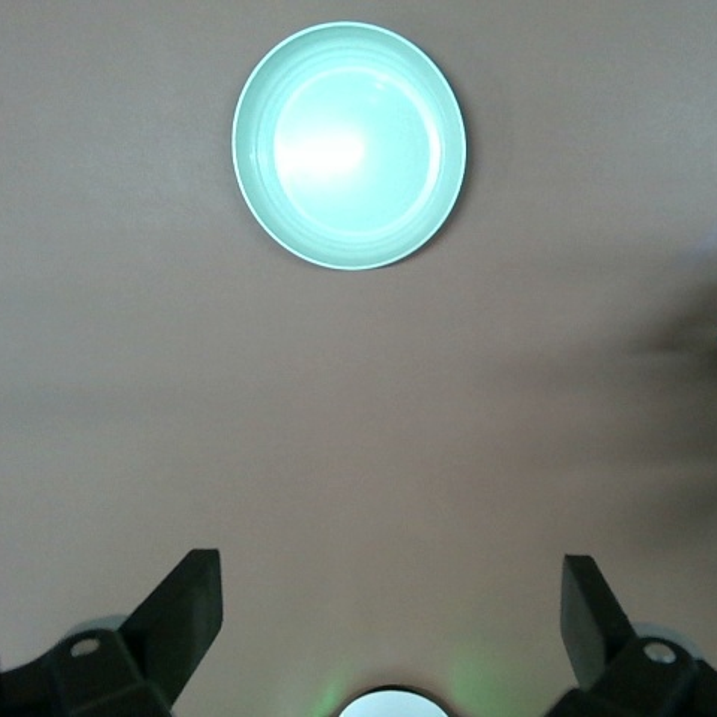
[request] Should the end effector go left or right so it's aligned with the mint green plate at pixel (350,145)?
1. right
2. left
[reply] 2. left
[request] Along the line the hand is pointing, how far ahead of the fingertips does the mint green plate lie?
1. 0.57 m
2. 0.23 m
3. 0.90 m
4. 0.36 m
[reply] 4. 0.36 m
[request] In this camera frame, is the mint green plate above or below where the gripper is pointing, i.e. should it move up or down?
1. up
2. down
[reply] 1. up
